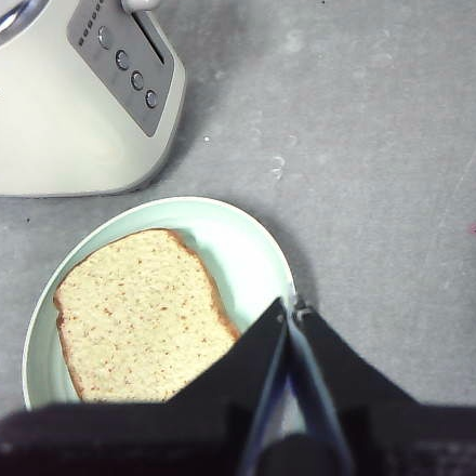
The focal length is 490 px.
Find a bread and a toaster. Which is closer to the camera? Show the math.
Bread: pixel (143, 321), depth ≈ 33.6 cm
Toaster: pixel (61, 83), depth ≈ 30.3 cm
Comparison: 30.3 < 33.6
Answer: toaster
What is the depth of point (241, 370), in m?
0.089
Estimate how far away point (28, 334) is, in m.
0.348
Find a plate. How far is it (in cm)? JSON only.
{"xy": [246, 264], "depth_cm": 36.1}
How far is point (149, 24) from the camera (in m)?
0.376
